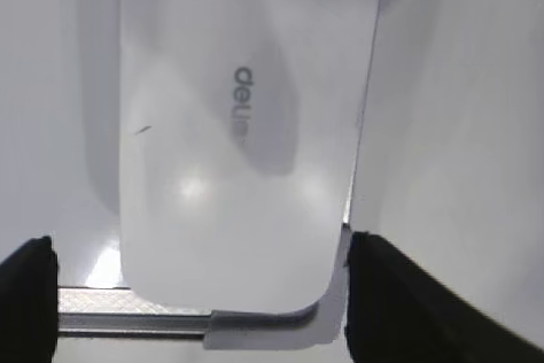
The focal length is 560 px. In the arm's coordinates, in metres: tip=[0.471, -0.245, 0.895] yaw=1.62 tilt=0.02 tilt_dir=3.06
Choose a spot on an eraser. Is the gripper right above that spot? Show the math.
Eraser: at (243, 106)
Going straight down, the gripper lands at: (198, 187)
Error right in the image ≈ 0.012 m
Error up in the image ≈ 0.023 m
Image right, in the arm's axes = (cos(yaw), sin(yaw)) = (cos(1.62), sin(1.62)) = (-0.049, 0.999)
Image up, in the arm's axes = (-sin(yaw), cos(yaw)) = (-0.999, -0.049)
Move = error right × image right + error up × image up = 0.012 × (-0.049, 0.999) + 0.023 × (-0.999, -0.049) = (-0.024, 0.011) m
Goal = tip + move = (0.471, -0.245) + (-0.024, 0.011) = (0.447, -0.234) m
Length of the move = √((-0.024)² + 0.011²) = 0.026 m
Lined up (within 0.02 m)? 0.026 ≥ 0.02, so no
